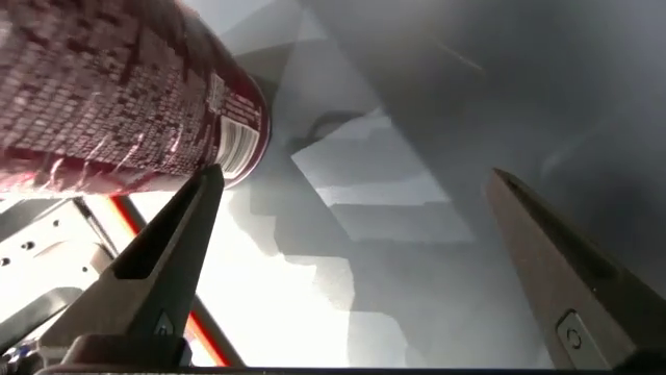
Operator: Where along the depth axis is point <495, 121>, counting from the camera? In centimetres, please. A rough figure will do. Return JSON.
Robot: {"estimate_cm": 18}
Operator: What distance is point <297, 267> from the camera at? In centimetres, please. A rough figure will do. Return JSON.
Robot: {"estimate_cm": 18}
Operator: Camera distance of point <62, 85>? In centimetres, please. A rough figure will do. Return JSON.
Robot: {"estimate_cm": 7}
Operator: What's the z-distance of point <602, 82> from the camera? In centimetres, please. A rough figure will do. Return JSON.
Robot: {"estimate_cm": 18}
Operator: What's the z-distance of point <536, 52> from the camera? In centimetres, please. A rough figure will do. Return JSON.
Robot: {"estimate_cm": 18}
